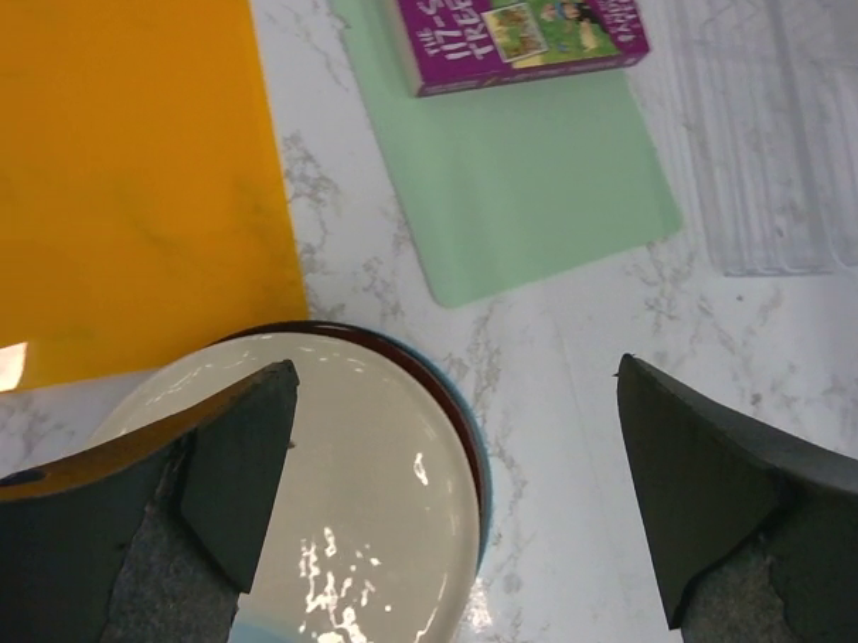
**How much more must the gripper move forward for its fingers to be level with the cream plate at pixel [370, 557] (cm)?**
0.6 cm

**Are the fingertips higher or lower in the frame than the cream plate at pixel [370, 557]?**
Higher

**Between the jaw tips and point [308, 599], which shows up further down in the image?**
Point [308, 599]

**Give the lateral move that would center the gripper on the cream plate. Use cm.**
Left: 4.8 cm

